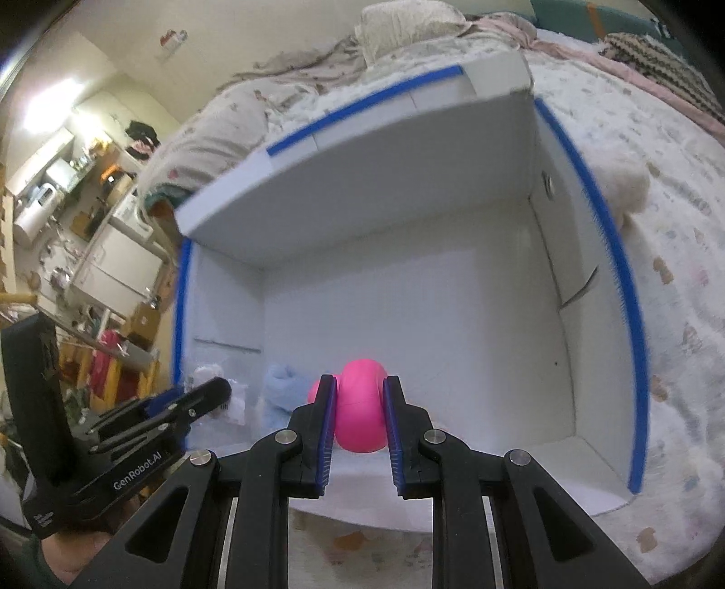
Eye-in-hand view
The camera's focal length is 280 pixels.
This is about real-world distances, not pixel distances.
- Distance (pixel column 141, row 267, pixel column 305, row 313): 2.708 m
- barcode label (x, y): not in frame
- straight-line distance pixel column 512, row 213 to the box @ column 362, row 204: 0.138 m
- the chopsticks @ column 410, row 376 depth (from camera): not in frame
- camera-to-pixel column 272, row 263 distance: 0.334 m
